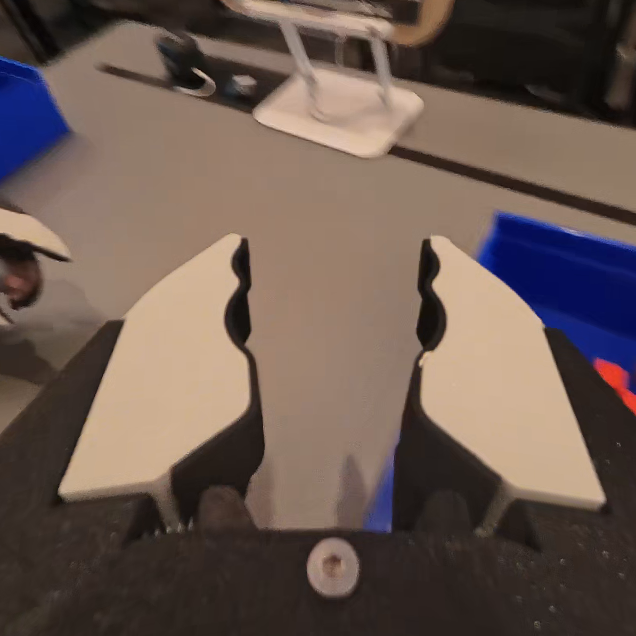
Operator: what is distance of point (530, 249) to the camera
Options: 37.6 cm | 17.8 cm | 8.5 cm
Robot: 37.6 cm
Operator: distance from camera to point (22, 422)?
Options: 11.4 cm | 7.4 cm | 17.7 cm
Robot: 7.4 cm
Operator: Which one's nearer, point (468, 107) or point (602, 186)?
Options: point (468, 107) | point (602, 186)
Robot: point (602, 186)
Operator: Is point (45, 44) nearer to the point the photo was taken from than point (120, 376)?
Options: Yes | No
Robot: No
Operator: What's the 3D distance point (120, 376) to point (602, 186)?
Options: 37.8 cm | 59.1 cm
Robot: 59.1 cm
